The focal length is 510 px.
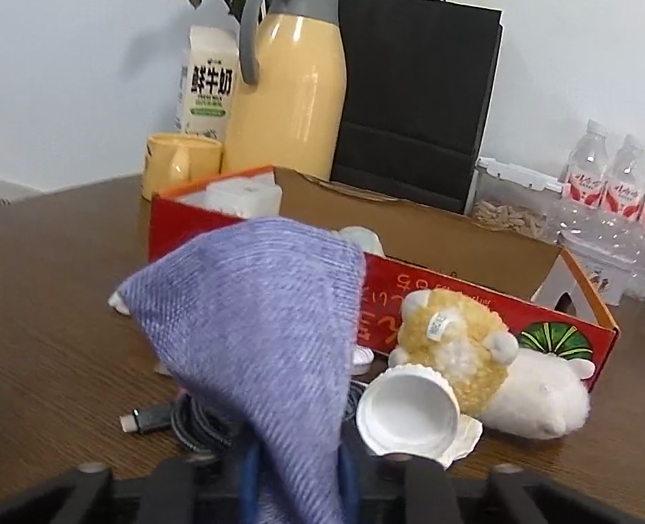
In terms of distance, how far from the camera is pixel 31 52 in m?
1.023

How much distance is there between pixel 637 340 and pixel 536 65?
42.6 centimetres

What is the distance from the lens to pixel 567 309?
392mm

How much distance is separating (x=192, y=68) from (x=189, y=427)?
0.594 m

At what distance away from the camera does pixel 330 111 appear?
23.76 inches

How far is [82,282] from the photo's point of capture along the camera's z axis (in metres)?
0.362

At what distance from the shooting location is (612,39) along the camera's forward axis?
2.033ft

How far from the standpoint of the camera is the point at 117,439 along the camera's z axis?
214 mm

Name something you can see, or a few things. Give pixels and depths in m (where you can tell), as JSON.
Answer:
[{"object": "white cap", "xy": [407, 412]}, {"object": "yellow-and-white plush toy", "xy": [469, 354], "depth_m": 0.211}, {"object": "dark cable", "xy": [189, 422]}, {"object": "purple cloth", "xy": [257, 327], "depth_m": 0.126}, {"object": "red cardboard box", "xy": [390, 288]}]

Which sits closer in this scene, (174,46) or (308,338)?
(308,338)

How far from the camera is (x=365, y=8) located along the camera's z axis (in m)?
0.657

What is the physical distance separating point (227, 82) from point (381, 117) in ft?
0.737

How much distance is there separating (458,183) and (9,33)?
3.818 ft

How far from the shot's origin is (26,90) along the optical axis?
105.2 cm

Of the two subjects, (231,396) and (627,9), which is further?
(627,9)

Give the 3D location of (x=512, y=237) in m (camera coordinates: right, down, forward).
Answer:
(0.196, -0.028, 0.498)

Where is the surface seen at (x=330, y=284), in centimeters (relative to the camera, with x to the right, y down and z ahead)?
(0.2, 0.6, 13.9)

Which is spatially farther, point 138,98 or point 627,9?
point 138,98
